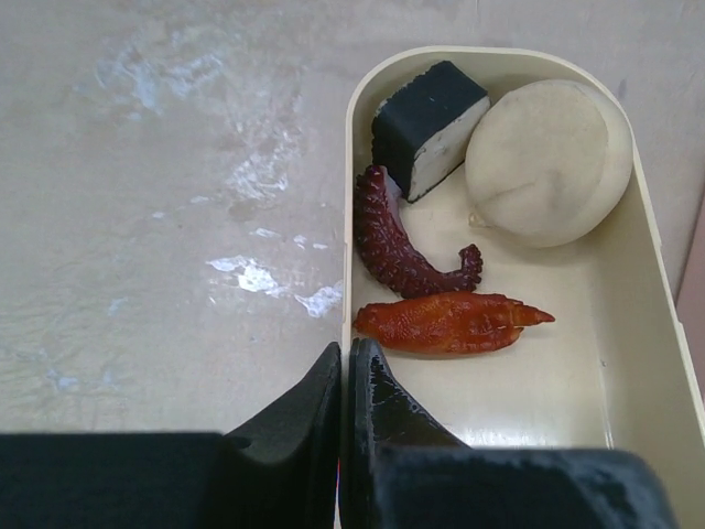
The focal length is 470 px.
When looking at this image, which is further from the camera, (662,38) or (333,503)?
(662,38)

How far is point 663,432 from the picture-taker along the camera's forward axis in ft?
0.46

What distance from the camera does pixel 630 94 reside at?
0.787ft

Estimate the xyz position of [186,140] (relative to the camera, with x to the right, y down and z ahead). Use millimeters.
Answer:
(-86, -64, 252)

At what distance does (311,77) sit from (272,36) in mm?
30

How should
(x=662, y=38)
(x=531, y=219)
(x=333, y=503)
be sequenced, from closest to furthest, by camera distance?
(x=333, y=503) → (x=531, y=219) → (x=662, y=38)

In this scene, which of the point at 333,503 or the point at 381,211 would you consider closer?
the point at 333,503

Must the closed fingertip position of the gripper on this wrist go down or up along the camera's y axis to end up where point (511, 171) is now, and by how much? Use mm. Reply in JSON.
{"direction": "up", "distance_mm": 57}

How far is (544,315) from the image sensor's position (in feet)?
0.52

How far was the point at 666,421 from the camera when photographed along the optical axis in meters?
0.14

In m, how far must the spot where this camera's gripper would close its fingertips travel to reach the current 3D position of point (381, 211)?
0.05

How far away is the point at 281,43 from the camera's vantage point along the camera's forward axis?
0.25 meters

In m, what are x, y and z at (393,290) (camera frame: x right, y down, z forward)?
(0.015, 0.009, 0.173)

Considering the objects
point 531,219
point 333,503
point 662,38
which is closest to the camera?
point 333,503

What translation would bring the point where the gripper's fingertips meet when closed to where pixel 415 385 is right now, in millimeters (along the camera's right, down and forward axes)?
(22, 18, 20)

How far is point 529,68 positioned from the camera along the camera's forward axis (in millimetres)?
165

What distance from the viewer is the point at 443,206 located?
189 millimetres

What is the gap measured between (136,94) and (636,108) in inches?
10.35

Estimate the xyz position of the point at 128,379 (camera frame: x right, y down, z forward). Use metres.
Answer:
(-0.116, 0.060, 0.251)

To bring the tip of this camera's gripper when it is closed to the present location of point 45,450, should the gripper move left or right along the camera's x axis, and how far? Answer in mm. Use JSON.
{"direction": "left", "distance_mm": 23}

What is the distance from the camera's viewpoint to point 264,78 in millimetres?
250

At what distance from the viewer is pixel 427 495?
0.102 feet

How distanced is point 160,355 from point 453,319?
0.16 m

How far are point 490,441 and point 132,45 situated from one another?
0.26 m

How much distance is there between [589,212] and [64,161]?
0.25 metres

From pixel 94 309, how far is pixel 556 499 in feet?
0.88

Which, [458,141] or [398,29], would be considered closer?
[458,141]
